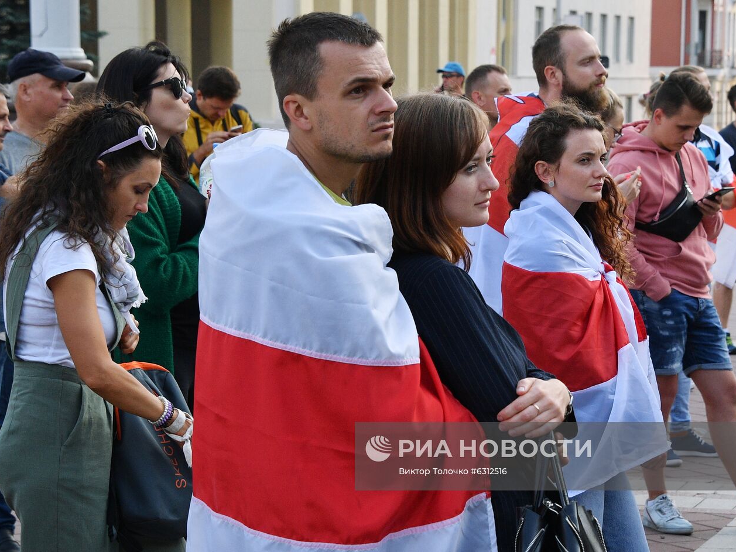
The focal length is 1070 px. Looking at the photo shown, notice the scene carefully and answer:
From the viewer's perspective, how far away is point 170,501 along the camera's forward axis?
3027mm

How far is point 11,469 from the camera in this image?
303 cm

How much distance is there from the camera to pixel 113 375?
297 cm

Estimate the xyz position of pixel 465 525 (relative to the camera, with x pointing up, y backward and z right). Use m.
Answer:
(-0.53, -2.29, 0.21)

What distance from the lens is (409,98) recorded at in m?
2.59

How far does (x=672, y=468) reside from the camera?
6264mm

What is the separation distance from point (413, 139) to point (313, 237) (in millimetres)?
544

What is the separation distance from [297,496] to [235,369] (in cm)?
30

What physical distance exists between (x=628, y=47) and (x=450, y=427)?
4741 centimetres

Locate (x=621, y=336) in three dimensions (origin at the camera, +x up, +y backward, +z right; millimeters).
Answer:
(-199, -3510, 827)

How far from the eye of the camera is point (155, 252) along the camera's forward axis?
12.7 feet

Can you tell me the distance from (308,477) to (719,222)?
4123 mm

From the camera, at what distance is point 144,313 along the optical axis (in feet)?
12.7

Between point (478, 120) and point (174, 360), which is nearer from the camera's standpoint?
point (478, 120)

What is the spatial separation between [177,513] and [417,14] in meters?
30.7

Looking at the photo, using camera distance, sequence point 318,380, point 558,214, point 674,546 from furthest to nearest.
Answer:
point 674,546
point 558,214
point 318,380

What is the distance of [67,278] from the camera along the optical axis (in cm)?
297

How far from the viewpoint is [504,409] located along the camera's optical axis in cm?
230

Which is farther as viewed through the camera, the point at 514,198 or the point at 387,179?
the point at 514,198

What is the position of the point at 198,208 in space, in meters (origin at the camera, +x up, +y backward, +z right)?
(0.26, -4.14, -0.66)

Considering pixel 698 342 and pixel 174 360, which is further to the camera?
pixel 698 342

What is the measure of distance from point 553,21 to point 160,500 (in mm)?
38553

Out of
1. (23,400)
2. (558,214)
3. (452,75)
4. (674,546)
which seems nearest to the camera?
(23,400)
